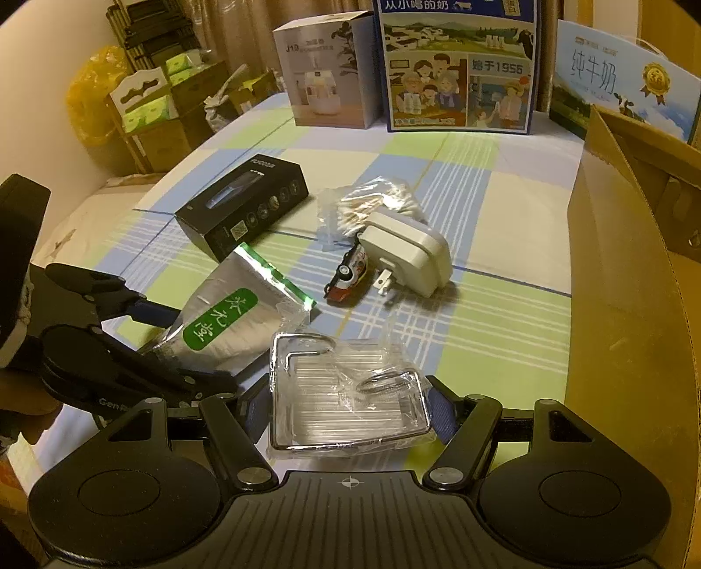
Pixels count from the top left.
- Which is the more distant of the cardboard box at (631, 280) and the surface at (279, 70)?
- The surface at (279, 70) sits farther back.
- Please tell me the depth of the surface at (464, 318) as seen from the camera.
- Its depth is about 9.2 in.
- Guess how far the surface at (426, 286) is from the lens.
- I'd estimate 8.8 in.
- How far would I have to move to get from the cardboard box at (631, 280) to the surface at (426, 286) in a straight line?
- roughly 5.4 in
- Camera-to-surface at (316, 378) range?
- Its depth is about 5.1 in.
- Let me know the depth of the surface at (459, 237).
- It's roughly 11.2 in from the lens.
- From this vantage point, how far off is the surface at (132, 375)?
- The camera is 5.3 in from the surface at (132, 375).
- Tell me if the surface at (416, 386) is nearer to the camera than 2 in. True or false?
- False.
